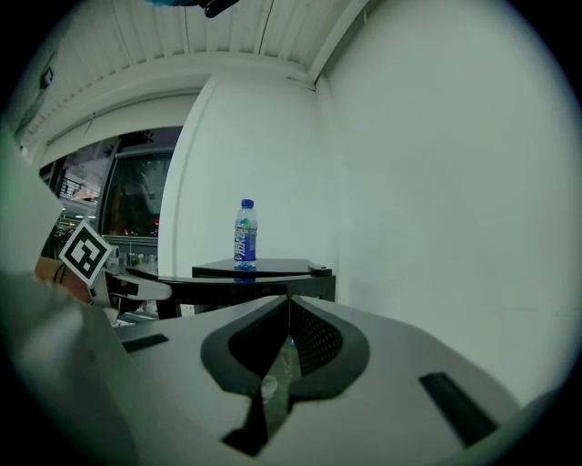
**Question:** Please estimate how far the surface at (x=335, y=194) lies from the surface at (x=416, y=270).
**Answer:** The distance is about 0.602 m.

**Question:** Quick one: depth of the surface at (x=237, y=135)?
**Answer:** I'd say 0.768 m.

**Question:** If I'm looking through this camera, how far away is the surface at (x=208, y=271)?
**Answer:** About 0.333 m.

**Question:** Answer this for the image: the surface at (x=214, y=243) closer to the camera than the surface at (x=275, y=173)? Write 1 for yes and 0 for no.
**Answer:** 1

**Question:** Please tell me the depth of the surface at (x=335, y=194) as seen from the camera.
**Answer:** Looks like 0.823 m.

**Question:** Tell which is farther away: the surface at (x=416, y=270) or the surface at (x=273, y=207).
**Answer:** the surface at (x=273, y=207)

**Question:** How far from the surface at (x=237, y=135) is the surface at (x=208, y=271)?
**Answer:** ~0.868 m

